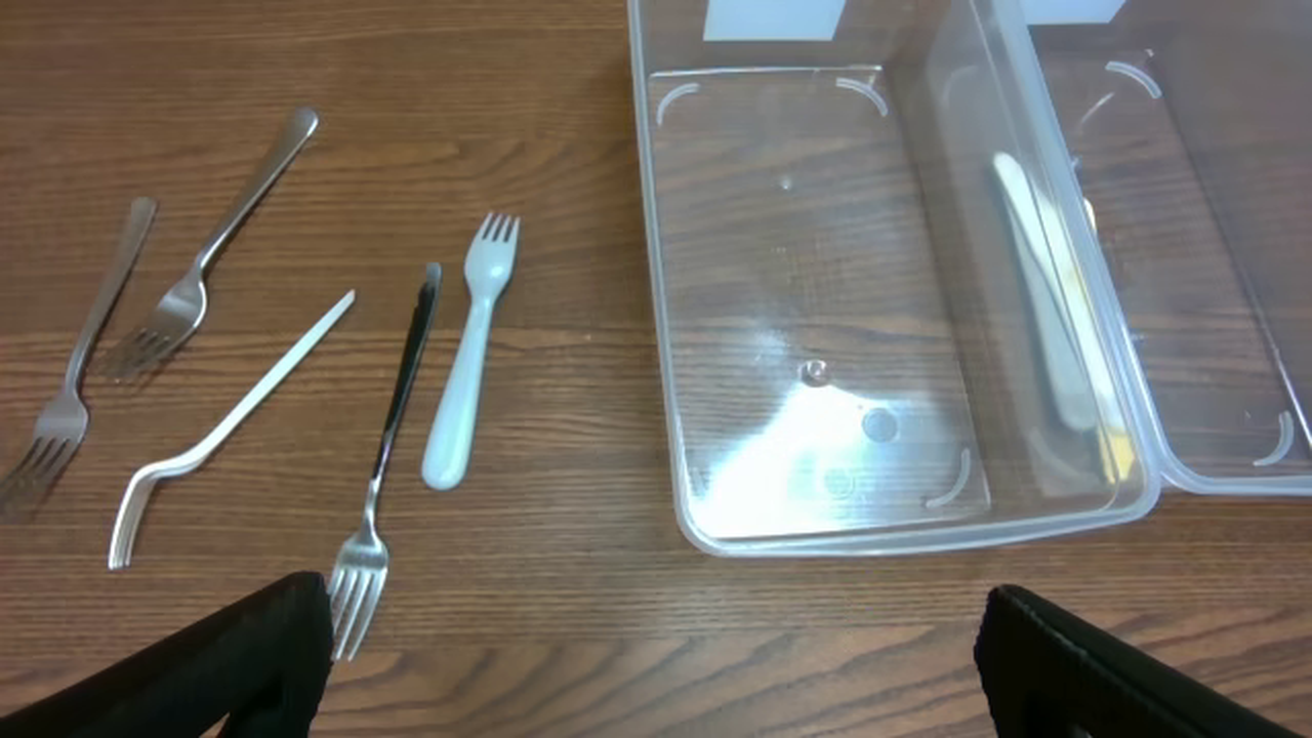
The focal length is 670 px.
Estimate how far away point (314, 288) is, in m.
0.36
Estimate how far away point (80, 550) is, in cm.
31.2
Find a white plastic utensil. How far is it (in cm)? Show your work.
Pixel: (488, 263)
Endpoints: (438, 489), (500, 215)
Span in the image = √((500 - 438)² + (489 - 215)²) = 281 px
True span ≈ 15.7 cm
Distance = focal length × true span / span in the image = 670 × 15.7 / 281 = 37.4 cm
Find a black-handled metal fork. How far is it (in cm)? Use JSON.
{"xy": [361, 556], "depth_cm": 31.6}
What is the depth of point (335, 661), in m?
0.30
